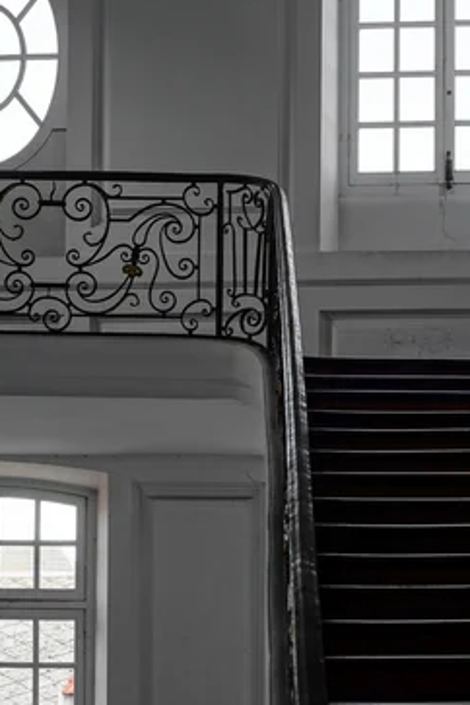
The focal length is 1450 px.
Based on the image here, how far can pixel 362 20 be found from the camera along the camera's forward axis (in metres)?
11.4

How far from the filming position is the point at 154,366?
328 inches

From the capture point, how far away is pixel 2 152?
11.6m

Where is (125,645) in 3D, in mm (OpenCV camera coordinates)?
(-794, 2121, 10444)

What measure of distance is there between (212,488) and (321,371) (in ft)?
10.0

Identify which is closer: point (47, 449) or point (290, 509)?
point (290, 509)

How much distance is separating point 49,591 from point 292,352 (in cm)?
592

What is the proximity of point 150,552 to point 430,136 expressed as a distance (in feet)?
12.6

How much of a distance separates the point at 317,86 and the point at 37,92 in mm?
2397

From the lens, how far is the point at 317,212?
10408mm

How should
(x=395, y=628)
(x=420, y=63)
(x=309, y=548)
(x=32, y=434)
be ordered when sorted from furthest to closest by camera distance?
(x=420, y=63) > (x=32, y=434) > (x=395, y=628) > (x=309, y=548)

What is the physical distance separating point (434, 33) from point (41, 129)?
3148 mm

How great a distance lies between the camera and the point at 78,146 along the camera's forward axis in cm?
1075

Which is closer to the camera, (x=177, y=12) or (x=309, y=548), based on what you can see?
(x=309, y=548)

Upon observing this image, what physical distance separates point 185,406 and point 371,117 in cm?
368

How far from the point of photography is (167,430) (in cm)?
941

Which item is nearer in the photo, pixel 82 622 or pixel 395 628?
pixel 395 628

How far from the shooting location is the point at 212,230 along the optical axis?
10.4 metres

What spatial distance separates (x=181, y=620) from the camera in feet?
34.4

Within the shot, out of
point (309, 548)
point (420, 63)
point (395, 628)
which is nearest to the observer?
point (309, 548)

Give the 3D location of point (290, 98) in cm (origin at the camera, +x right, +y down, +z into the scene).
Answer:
(40, -185, 1062)

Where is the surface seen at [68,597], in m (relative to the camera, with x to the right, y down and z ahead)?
(-1.28, 1.89, 11.17)

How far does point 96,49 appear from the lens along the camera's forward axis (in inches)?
426
